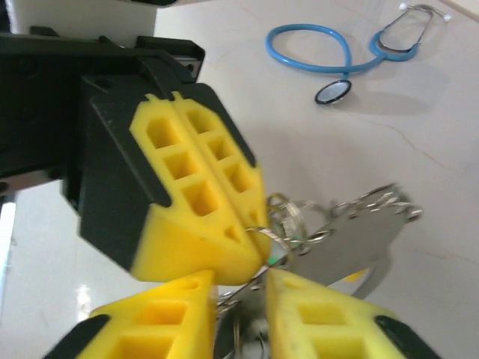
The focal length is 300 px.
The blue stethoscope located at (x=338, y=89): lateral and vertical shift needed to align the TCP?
Slide 4.6 inches to the right and 0.4 inches up.
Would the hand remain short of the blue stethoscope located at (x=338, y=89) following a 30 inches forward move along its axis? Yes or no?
no
